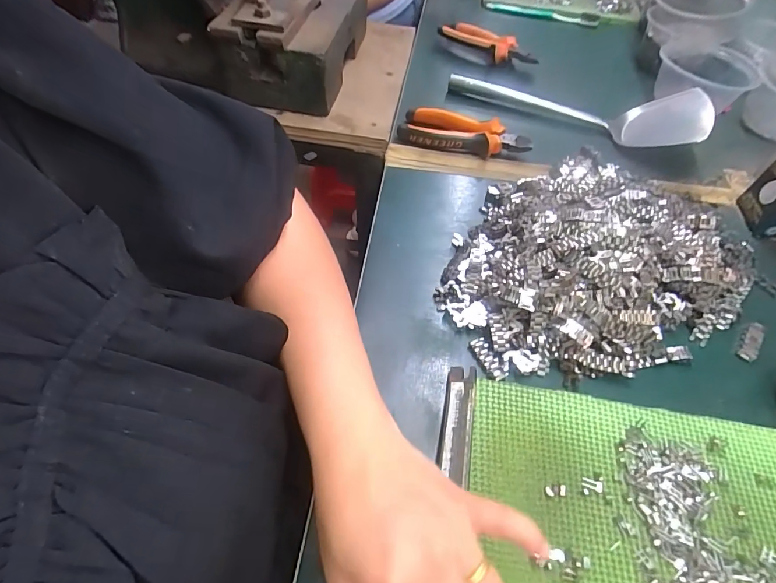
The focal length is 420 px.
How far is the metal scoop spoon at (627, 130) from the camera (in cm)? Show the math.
Opposite edges: (451, 91), (714, 106)
True size across the line of sight ≈ 32.2 cm
Size in the image = √((714 - 451)² + (106 - 91)²) = 263 px
Distance from the camera = focal length · true size / size in the image = 420 · 32.2 / 263 = 51.4 cm
